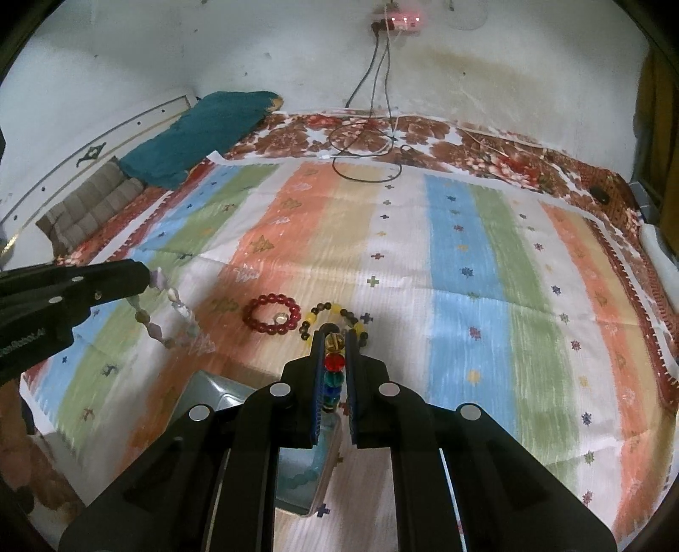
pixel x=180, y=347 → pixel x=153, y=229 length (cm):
36.7
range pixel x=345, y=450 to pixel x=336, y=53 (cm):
109.8
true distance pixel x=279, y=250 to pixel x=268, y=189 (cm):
22.3
